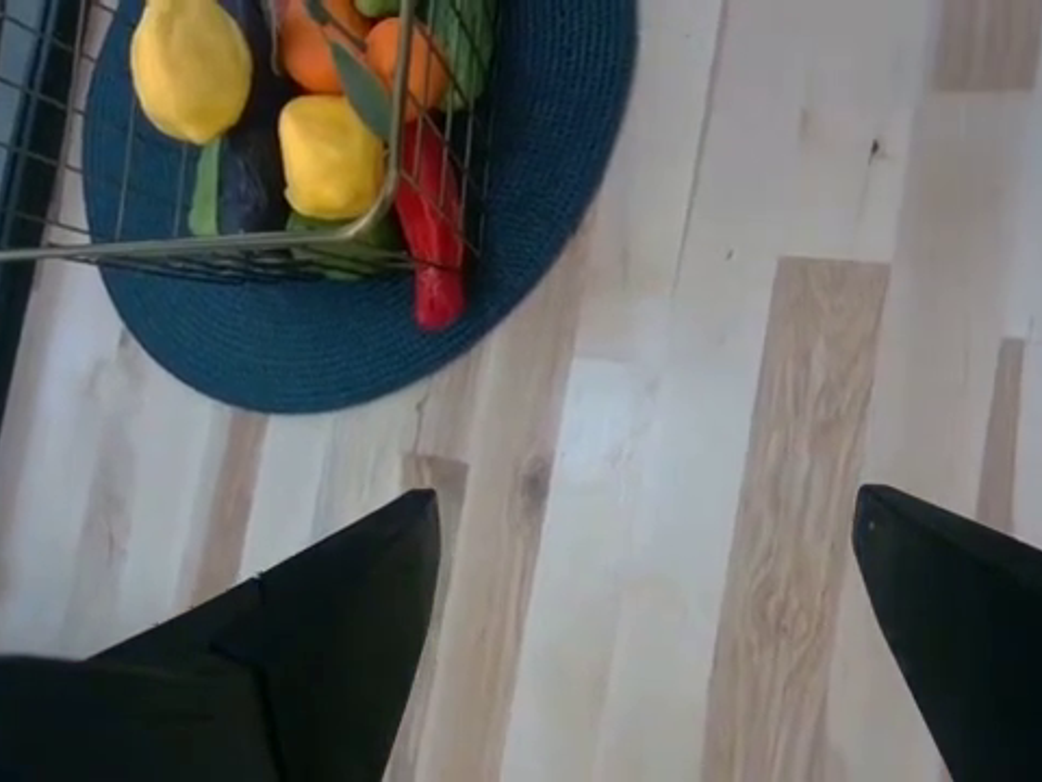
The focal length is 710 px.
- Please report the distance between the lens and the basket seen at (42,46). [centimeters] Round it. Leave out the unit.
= 48
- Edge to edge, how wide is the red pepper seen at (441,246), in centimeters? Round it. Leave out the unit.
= 3
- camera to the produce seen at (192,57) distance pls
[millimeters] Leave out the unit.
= 314
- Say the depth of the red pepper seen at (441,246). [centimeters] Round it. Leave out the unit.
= 33
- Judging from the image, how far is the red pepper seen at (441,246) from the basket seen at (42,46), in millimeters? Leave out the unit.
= 378
